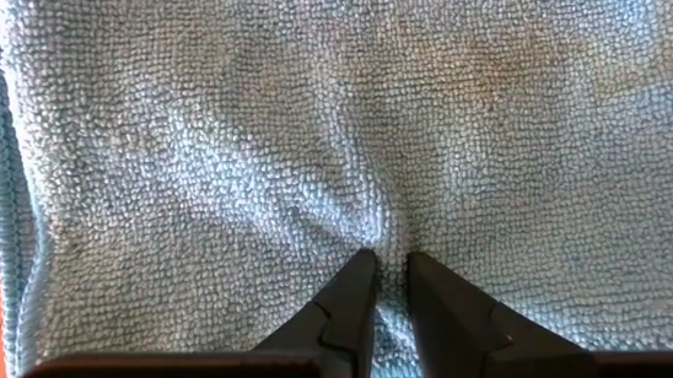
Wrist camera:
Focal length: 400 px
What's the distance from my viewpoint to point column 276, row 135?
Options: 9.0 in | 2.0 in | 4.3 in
4.3 in

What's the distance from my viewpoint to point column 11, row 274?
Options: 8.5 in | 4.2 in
4.2 in

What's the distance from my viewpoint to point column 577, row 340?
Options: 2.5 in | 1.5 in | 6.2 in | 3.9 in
3.9 in

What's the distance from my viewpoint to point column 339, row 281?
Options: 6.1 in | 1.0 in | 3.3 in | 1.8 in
3.3 in

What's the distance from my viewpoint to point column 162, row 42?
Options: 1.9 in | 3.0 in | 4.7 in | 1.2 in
4.7 in

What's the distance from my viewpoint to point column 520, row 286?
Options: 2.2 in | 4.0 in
4.0 in

